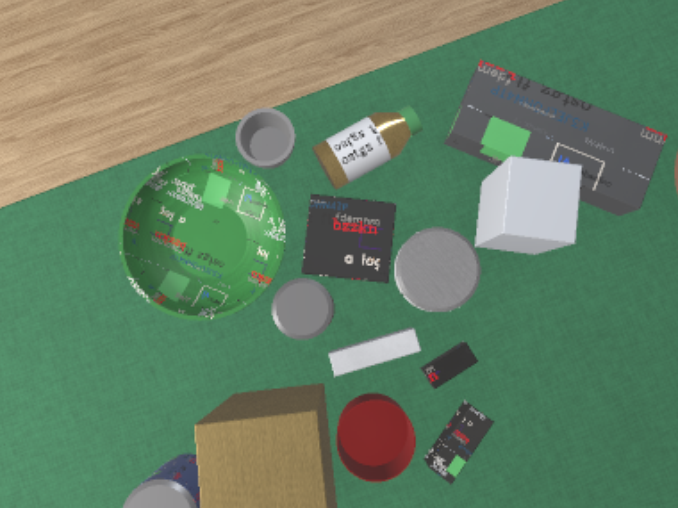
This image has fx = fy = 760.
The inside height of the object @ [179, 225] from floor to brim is 0.045 meters.
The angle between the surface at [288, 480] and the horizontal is 0°.
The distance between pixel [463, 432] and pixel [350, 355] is 0.129 meters.
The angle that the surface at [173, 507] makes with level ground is 0°.
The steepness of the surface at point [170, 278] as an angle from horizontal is 31°.
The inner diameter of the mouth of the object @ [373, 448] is 0.071 meters.
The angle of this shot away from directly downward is 4°.
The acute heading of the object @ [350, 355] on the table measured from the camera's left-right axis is 16°.
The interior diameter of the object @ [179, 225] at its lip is 0.156 meters.
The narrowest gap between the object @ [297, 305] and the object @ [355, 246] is 0.008 meters.
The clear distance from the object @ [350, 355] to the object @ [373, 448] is 0.028 meters.
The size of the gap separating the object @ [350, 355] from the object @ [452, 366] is 0.018 meters.
